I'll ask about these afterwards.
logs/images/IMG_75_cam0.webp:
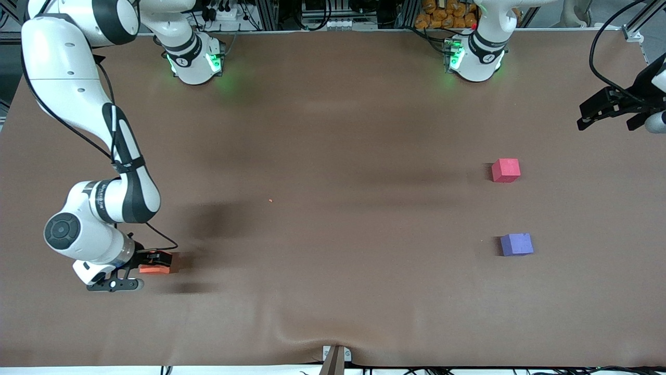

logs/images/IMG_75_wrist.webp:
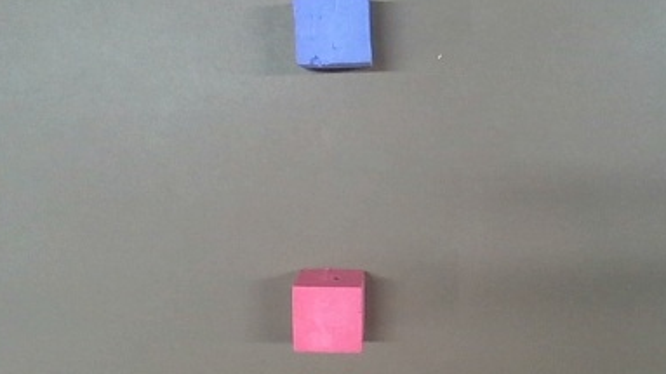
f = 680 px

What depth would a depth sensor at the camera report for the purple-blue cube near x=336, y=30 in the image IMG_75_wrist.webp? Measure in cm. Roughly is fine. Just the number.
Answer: 54
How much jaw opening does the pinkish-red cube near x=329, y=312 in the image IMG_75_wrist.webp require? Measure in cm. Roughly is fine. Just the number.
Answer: 6
